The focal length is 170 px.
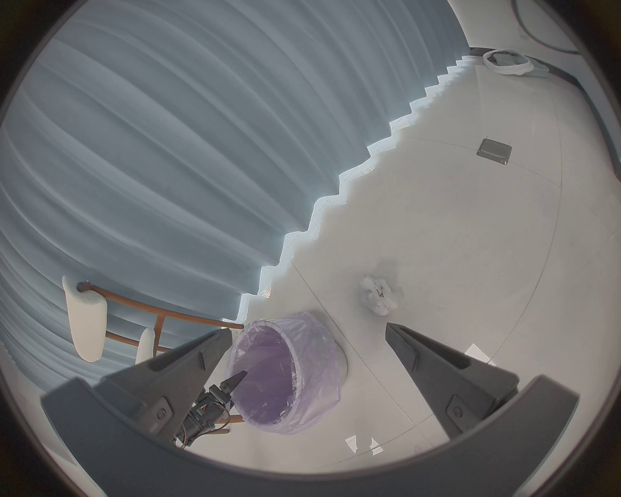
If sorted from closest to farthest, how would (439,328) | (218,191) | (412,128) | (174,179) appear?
1. (439,328)
2. (174,179)
3. (218,191)
4. (412,128)

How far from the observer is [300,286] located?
648 mm

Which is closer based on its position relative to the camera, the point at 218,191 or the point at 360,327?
the point at 360,327

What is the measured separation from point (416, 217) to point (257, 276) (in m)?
0.698

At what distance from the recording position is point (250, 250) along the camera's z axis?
642 mm

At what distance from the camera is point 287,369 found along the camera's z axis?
399 mm

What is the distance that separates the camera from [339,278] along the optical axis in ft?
1.818

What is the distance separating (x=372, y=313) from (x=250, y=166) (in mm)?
594

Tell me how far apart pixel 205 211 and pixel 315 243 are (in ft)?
1.439

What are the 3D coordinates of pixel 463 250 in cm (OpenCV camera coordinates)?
(40.7, 0.3, 34.2)

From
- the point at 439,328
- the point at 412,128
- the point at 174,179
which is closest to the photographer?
the point at 439,328

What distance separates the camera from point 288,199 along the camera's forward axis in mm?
633

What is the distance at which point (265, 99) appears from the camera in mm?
391

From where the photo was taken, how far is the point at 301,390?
0.731 feet

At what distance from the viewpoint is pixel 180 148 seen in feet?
1.267

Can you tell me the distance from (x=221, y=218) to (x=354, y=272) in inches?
19.42

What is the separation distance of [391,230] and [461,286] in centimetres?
26.5

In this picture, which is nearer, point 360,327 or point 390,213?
point 360,327

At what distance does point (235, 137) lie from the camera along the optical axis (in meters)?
0.458

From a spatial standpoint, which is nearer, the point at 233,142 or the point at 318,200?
the point at 233,142

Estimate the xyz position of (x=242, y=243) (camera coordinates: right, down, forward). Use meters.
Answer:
(-0.251, -0.021, 0.600)

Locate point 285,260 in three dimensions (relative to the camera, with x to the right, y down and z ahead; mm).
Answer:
(-111, 56, 775)

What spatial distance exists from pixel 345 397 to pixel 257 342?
0.954 feet
